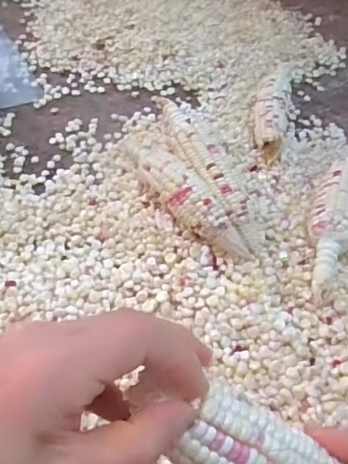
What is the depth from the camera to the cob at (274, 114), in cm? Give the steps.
Opposite edges: (282, 64), (266, 164)
Actual span across the view ≈ 12.8 cm
Apparent span = √((282 - 266)² + (164 - 64)²) = 101 px
Focal length ≈ 500 px
Depth = focal length · actual span / apparent span = 500 · 12.8 / 101 = 63.4 cm
